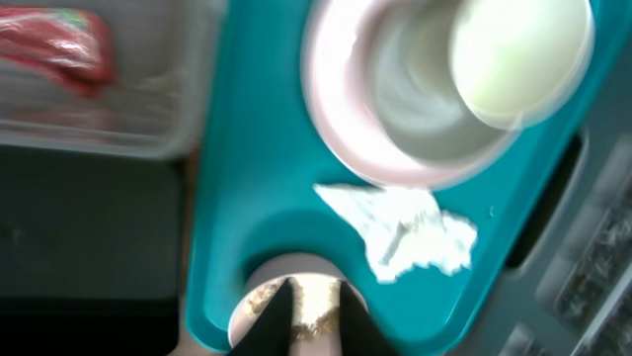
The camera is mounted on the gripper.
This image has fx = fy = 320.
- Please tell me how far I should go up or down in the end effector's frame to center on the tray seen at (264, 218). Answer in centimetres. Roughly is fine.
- 8 centimetres down.
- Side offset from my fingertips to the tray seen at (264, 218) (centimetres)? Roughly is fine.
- 5 centimetres to the left.
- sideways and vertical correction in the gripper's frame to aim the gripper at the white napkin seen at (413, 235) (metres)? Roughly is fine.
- 0.09 metres to the right, 0.10 metres down.
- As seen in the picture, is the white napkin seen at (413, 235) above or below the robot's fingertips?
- Above.
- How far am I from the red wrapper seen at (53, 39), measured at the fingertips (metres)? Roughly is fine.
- 0.24 metres.
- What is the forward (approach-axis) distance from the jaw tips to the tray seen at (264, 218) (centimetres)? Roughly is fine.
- 17 centimetres.
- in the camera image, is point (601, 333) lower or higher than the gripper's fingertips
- Lower.
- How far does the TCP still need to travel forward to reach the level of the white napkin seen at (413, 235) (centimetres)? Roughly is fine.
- 17 centimetres.
